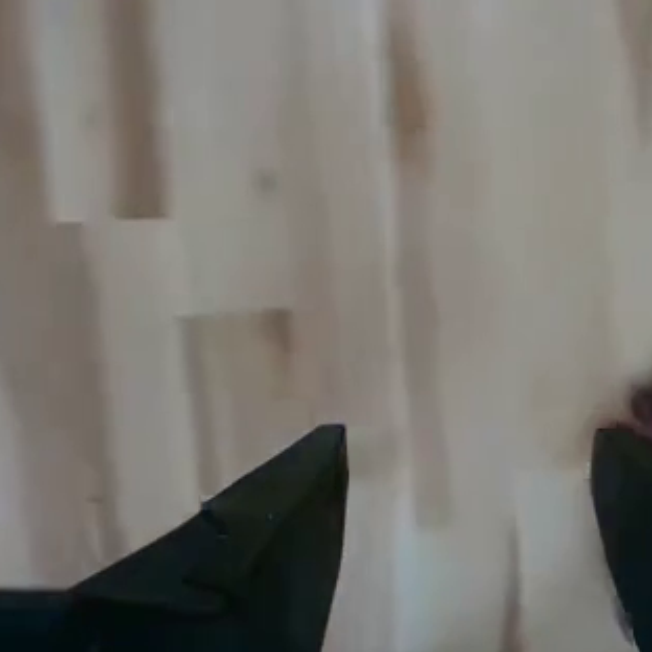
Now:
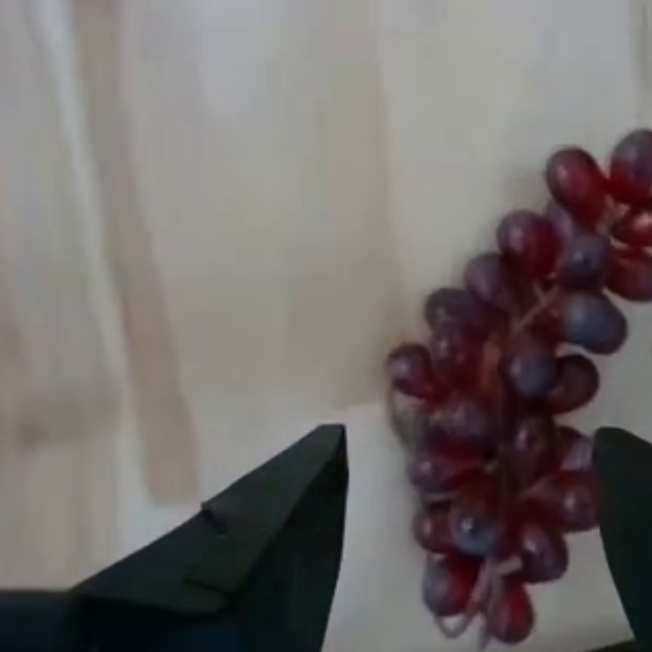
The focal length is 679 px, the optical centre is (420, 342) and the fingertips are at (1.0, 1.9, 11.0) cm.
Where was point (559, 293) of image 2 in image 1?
out of view
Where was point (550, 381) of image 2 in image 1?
out of view
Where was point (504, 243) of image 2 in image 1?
out of view
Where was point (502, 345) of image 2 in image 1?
out of view
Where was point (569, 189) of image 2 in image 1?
out of view
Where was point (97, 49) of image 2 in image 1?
[410, 200]
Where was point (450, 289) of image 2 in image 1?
out of view
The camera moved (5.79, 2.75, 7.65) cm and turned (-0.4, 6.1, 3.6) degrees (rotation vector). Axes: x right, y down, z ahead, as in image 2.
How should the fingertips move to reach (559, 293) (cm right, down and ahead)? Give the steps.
Match in image 1: out of view, so can't triangulate
Estimated depth ≈ 20.6 cm
Right of the camera = (x - centre x) · depth / focal length = (559 - 420) · 20.6 / 679 = 4.2 cm
Down from the camera = (y - centre y) · depth / focal length = (293 - 342) · 20.6 / 679 = -1.5 cm
Offset = (right, down, depth) - fingertips = (4.2, -1.5, 20.6) - (1.0, 1.9, 11.0) = (3.2, -3.4, 9.6) cm
Between the fingers? no
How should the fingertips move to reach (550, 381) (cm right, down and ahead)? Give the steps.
Match in image 1: out of view, so can't triangulate
Estimated depth ≈ 20.1 cm
Right of the camera = (x - centre x) · depth / focal length = (550 - 420) · 20.1 / 679 = 3.8 cm
Down from the camera = (y - centre y) · depth / focal length = (381 - 342) · 20.1 / 679 = 1.2 cm
Offset = (right, down, depth) - fingertips = (3.8, 1.2, 20.1) - (1.0, 1.9, 11.0) = (2.8, -0.7, 9.1) cm
Between the fingers? no
